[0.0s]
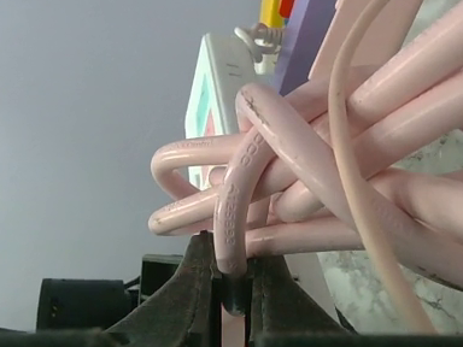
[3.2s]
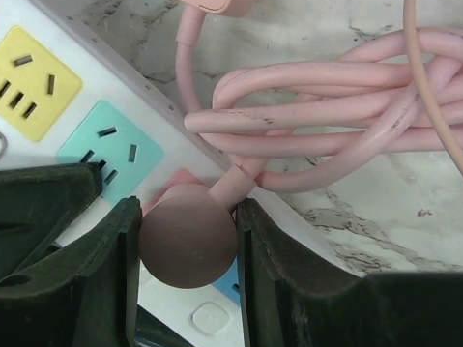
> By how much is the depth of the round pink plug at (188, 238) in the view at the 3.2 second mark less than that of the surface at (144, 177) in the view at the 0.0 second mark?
26.8 inches
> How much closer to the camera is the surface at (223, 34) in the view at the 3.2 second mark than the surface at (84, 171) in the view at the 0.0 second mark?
23.3 inches
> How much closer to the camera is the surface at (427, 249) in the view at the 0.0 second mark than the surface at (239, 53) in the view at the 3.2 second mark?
5.1 inches
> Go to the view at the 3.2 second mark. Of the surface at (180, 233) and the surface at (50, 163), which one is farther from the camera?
the surface at (50, 163)
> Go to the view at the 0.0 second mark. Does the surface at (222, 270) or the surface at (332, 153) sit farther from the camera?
the surface at (222, 270)
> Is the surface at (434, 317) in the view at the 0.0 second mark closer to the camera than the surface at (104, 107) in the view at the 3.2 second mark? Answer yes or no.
no
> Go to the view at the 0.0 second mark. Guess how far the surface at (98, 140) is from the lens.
~31.4 inches
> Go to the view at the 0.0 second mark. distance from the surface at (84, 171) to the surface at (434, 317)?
~25.1 inches
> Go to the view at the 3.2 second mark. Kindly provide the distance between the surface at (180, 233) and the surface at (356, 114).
~2.7 inches
